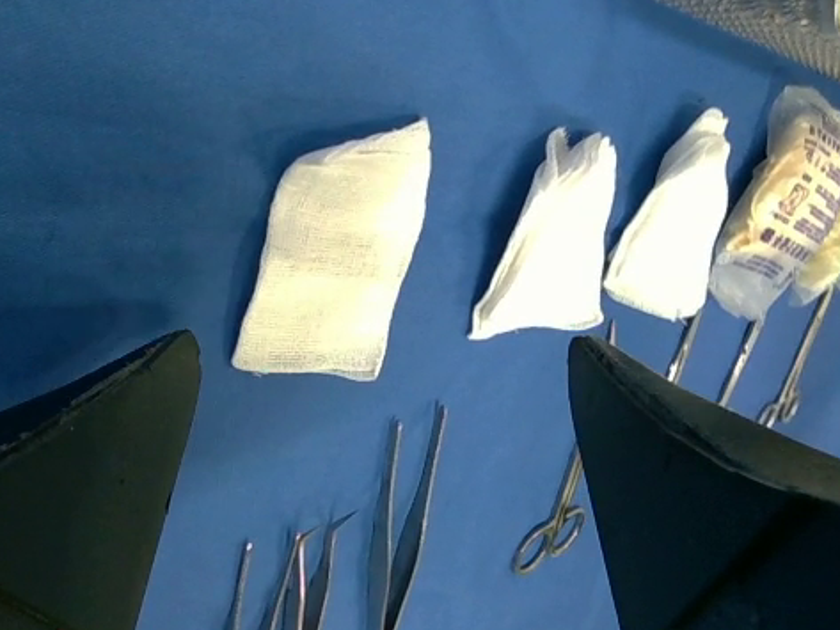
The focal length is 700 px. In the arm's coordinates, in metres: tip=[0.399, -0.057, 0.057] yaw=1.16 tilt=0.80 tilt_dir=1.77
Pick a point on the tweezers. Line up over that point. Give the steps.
Tweezers: pixel (389, 570)
Where the gripper would land: (294, 284)
Offset right in the picture ≈ 0.030 m
Offset up in the picture ≈ -0.128 m
Picture right, in the arm's axes = (cos(yaw), sin(yaw)) = (cos(1.16), sin(1.16)) = (0.399, 0.917)
Picture up, in the arm's axes = (-sin(yaw), cos(yaw)) = (-0.917, 0.399)
Move = offset right × picture right + offset up × picture up = 0.030 × (0.399, 0.917) + (-0.128) × (-0.917, 0.399) = (0.129, -0.024) m
Target = tip + move = (0.399, -0.057) + (0.129, -0.024) = (0.528, -0.081) m
Length of the move = √(0.129² + (-0.024)²) = 0.131 m
Lined up already (within 0.02 m)? 0.131 ≥ 0.02, so no
